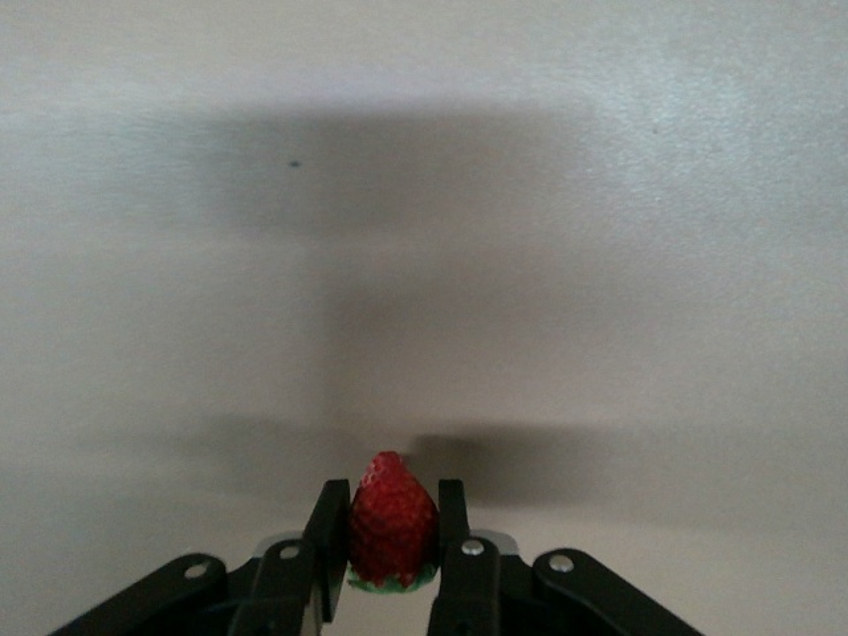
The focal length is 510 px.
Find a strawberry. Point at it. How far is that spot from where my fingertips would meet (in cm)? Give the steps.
Where the fingertips would meet: at (393, 506), depth ≈ 16.4 cm
Strawberry: at (391, 535), depth ≈ 14.2 cm
Forward = object depth − fingertip depth = 14.2 − 16.4 = -2.2 cm
Right of the fingertips ≈ 0.1 cm
Down from the fingertips ≈ 0.0 cm
Distance = √(forward² + right² + down²) = √((-2.2)² + 0.1² + 0.0²) = 2.2 cm
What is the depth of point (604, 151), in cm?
13.1
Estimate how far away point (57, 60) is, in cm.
14.5
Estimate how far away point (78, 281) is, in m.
0.163
